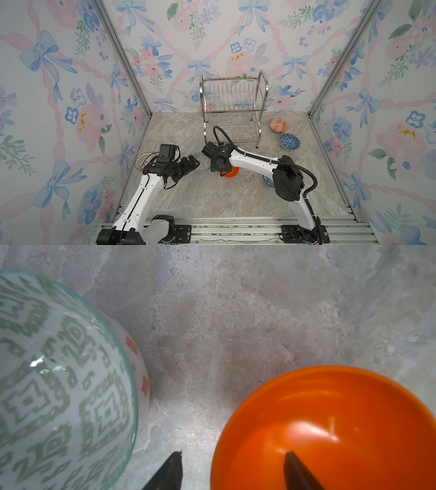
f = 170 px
[INFO] fingertip aim correction toward the green-white bowl at (58, 394) (centimeters): 13.2 left; 0.6 up
[INFO] fingers to the green-white bowl at (58, 394) forward along the gripper's pointing direction (centimeters): 4.9
